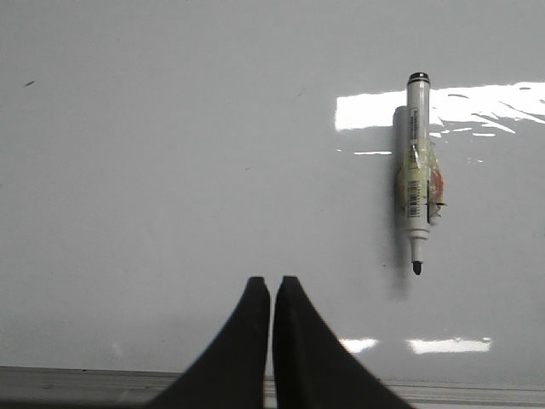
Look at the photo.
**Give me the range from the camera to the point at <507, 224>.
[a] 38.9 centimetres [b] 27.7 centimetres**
[b] 27.7 centimetres

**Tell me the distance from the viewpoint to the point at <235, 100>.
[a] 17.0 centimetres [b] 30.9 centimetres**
[b] 30.9 centimetres

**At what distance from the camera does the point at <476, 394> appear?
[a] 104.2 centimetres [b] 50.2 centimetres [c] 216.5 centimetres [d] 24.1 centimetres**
[d] 24.1 centimetres

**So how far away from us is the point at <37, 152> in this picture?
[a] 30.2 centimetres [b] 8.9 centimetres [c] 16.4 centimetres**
[a] 30.2 centimetres

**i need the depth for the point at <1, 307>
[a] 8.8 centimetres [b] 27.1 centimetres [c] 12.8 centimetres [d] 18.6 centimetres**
[b] 27.1 centimetres

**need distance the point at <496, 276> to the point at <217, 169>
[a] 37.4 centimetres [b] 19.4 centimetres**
[b] 19.4 centimetres

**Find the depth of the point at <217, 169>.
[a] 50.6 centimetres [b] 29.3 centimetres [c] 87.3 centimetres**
[b] 29.3 centimetres

